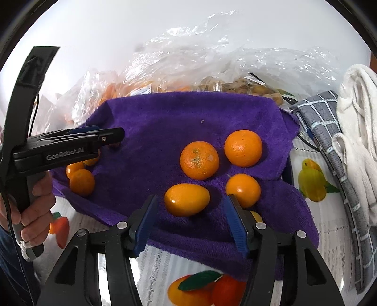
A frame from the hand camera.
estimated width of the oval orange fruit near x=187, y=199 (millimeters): 41
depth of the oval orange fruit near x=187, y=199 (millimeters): 119
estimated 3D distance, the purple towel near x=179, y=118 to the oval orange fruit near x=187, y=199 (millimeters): 150
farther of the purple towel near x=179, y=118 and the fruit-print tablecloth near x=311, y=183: purple towel
